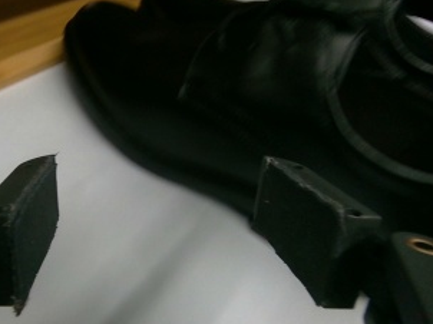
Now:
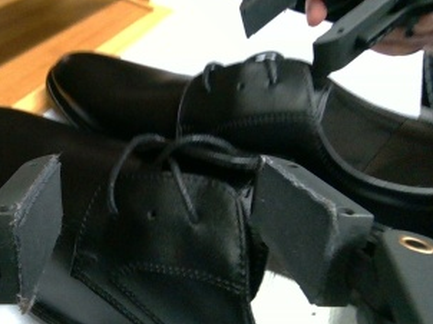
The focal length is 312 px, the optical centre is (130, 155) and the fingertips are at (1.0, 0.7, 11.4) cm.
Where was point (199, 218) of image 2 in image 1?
[295, 41]
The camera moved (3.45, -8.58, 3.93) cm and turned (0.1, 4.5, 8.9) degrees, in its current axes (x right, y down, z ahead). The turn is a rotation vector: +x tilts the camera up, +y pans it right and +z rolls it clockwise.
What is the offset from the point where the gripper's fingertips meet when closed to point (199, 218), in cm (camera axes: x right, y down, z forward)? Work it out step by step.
Same point in image 1: (295, 41)
Lens distortion: small
With the camera's turn undone = (295, 41) rotated by (-0.1, -4.5, -8.9) degrees = (246, 24)
Parallax in y = 24 - 218 = -194 px
Pixels from centre = 24 - 155 = -131 px
Depth = (focal length * move down - pixels from centre * move ahead) / parallax = (312 * (-8.58) - (-131) * 3.93) / (-194) = (-2676.96 - (-514.83)) / (-194) = -2162.13 / (-194) = 11.1 cm
Right of the camera = (x - centre x) * depth / focal length = (199 - 130) * 11.1 / 312 = 2.5 cm
Down from the camera = (y - centre y) * depth / focal length = (218 - 155) * 11.1 / 312 = 2.2 cm
Offset = (right, down, depth) - fingertips = (2.5, 2.2, 11.1) - (1.0, 0.7, 11.4) = (1.5, 1.5, -0.3) cm
Between the fingers? maybe
